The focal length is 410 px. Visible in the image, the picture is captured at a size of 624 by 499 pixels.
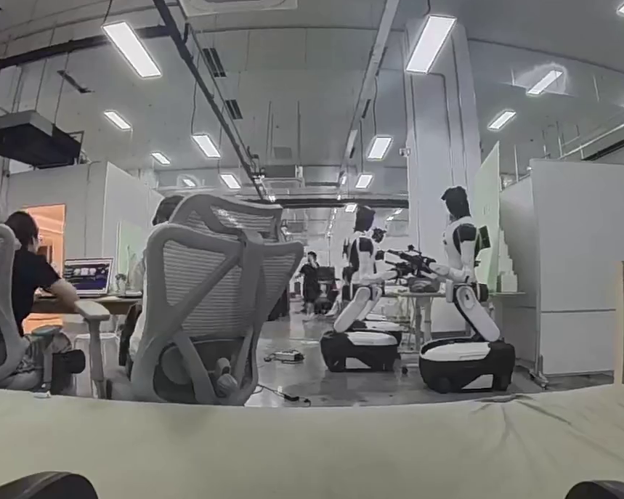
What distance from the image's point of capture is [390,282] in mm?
3698

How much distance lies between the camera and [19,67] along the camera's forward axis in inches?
226.63

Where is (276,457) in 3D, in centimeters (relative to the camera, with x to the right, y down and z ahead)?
(-6.6, 36.8, 66.9)

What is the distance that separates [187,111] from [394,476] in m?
7.71

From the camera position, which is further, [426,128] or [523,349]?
[426,128]

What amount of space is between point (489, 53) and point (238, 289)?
704.7cm

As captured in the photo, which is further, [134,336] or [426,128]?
[426,128]

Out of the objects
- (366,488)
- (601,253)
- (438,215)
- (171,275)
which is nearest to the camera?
(366,488)

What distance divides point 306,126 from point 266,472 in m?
8.12

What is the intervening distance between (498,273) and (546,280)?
60.2cm

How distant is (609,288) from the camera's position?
2.68 m

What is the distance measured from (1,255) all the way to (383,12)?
477.6 centimetres

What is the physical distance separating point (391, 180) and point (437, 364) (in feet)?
18.58

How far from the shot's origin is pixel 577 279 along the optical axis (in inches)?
107.93

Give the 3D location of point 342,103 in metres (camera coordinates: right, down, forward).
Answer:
(0.566, -2.830, 7.695)

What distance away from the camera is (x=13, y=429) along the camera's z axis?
69.2cm

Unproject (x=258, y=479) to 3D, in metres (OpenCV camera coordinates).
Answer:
(-0.089, 0.360, 0.582)

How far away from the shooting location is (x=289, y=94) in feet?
24.56

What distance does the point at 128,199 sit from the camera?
267.87 inches

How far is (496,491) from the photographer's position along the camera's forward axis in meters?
0.49

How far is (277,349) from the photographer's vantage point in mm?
4749

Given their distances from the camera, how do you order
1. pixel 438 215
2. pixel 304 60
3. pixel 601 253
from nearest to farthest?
pixel 601 253
pixel 438 215
pixel 304 60

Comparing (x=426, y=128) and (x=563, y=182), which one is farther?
(x=426, y=128)
